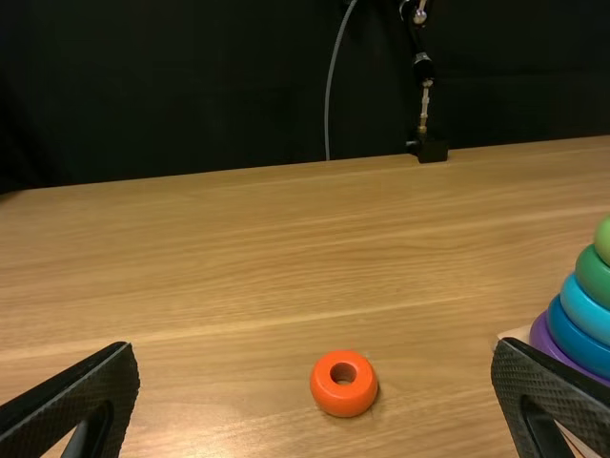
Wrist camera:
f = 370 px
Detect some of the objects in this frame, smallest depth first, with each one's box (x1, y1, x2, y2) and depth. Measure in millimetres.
stacking ring toy: [560, 275, 610, 346], 194 mm
stacking ring toy: [547, 297, 610, 379], 199 mm
stacking ring toy: [529, 311, 610, 386], 230 mm
orange ring: [310, 350, 377, 417], 249 mm

